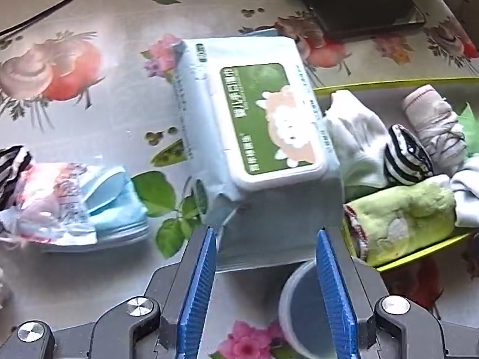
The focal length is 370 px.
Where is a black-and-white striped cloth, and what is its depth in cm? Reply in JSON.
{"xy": [409, 166], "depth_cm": 28.1}
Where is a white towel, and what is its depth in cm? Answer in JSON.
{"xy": [475, 185], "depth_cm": 28.3}
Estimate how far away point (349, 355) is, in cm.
7.0
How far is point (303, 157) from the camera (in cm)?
23.0
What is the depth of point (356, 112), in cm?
28.3
